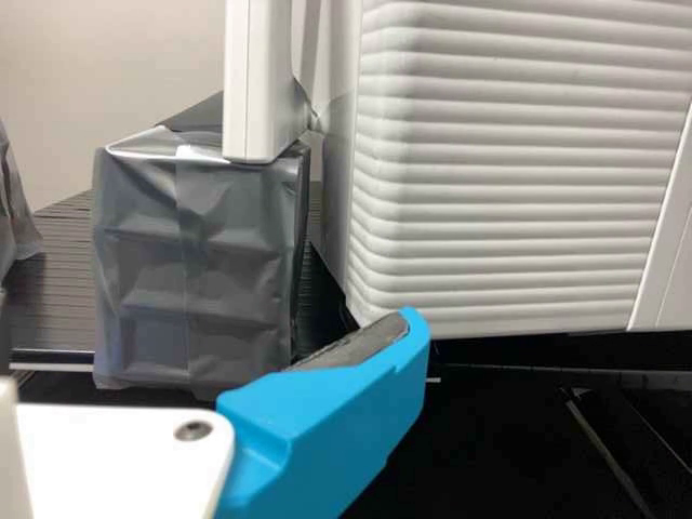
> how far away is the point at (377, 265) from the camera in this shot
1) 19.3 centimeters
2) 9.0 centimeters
1
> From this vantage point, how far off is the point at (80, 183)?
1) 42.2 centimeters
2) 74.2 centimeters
2
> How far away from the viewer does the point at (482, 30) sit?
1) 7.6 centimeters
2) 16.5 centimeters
2
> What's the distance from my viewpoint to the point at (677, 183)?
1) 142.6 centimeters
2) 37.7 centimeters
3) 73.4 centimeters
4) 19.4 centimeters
4
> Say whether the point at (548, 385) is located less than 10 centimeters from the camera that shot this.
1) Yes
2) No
2
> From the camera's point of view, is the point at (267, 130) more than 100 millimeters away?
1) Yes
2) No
1
